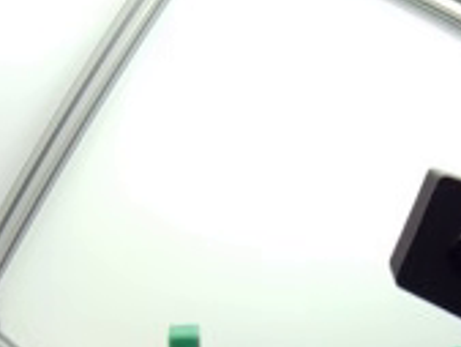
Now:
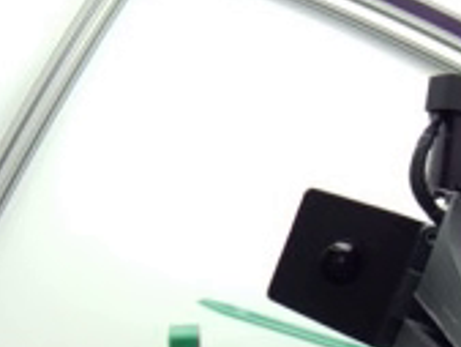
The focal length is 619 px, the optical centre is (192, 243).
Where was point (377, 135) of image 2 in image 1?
[439, 115]
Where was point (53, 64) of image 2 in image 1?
[113, 31]
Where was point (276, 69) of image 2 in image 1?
[340, 45]
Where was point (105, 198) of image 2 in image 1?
[163, 167]
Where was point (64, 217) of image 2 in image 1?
[120, 185]
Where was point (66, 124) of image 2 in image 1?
[125, 91]
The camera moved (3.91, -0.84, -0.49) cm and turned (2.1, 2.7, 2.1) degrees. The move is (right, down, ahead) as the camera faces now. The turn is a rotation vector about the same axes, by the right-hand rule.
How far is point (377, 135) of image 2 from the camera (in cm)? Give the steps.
Match in image 1: (439, 115)
Lens distortion: too large to triangulate
Depth: about 78.7 cm
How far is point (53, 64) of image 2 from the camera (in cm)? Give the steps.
Match in image 1: (113, 31)
Lens distortion: too large to triangulate
Depth: about 86.9 cm
